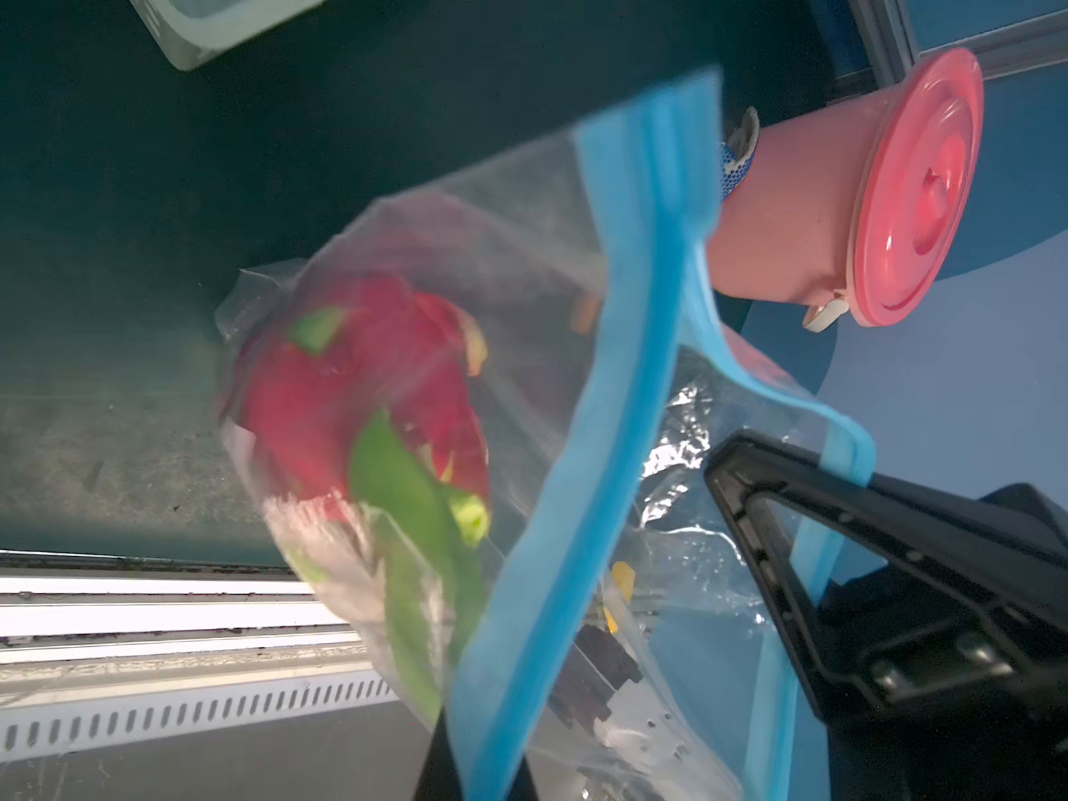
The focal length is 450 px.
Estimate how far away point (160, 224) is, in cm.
27.0
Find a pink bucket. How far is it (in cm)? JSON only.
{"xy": [841, 215], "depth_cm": 39.4}
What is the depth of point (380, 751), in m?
0.49
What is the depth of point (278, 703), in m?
0.41
